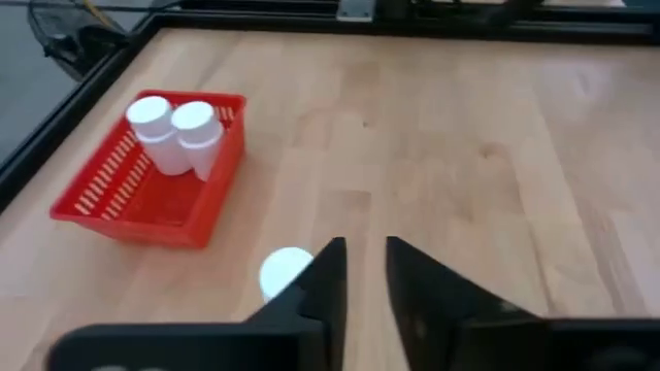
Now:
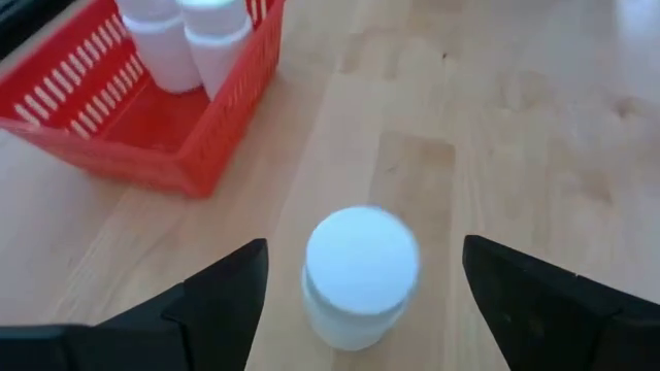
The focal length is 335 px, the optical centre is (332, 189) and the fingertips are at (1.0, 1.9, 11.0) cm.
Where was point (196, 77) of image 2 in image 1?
[188, 165]
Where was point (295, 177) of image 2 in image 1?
[262, 228]
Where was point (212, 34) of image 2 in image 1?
[199, 141]
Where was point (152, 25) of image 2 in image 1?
[156, 137]
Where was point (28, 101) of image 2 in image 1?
[81, 200]
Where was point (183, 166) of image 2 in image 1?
[188, 233]
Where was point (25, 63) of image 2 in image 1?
[78, 176]
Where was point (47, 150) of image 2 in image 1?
[93, 230]
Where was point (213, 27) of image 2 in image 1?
[199, 137]
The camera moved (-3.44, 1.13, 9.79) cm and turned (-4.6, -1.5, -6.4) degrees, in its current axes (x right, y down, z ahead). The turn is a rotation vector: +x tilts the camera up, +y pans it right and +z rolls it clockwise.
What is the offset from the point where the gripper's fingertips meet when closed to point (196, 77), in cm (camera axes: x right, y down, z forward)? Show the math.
Same point in image 1: (188, 165)
Lens distortion: small
Without the rotation = (188, 165) rotated by (4.6, 1.5, 6.4) degrees = (202, 123)
Parallax in y = 123 - 77 = 46 px
Pixels from centre = 123 - 189 = -66 px
Depth = (focal length * move down - pixels from centre * move ahead) / parallax = (335 * 1.13 - (-66) * 9.79) / 46 = (378.55 - (-646.14)) / 46 = 1024.69 / 46 = 22.3 cm
Right of the camera = (x - centre x) * depth / focal length = (196 - 332) * 22.3 / 335 = -9.1 cm
Down from the camera = (y - centre y) * depth / focal length = (77 - 189) * 22.3 / 335 = -7.5 cm
From the fingertips = (right, down, depth) - fingertips = (-9.1, -7.5, 22.3) - (1.0, 1.9, 11.0) = (-10.1, -9.4, 11.3) cm
If I closed now, would that point be between the fingertips? no
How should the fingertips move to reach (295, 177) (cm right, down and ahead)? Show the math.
Same point in image 1: (262, 228)
Lens distortion: small
Without the rotation = (262, 228) rotated by (4.6, 1.5, 6.4) degrees = (269, 193)
Parallax in x = 269 - 295 = -26 px
Pixels from centre = 269 - 332 = -63 px
Depth = (focal length * move right - pixels from centre * move ahead) / parallax = (335 * (-3.44) - (-63) * 9.79) / (-26) = (-1152.4 - (-616.77)) / (-26) = -535.63 / (-26) = 20.6 cm
Right of the camera = (x - centre x) * depth / focal length = (295 - 332) * 20.6 / 335 = -2.3 cm
Down from the camera = (y - centre y) * depth / focal length = (177 - 189) * 20.6 / 335 = -0.7 cm
From the fingertips = (right, down, depth) - fingertips = (-2.3, -0.7, 20.6) - (1.0, 1.9, 11.0) = (-3.3, -2.6, 9.6) cm
If I closed now, would that point be between the fingertips? no
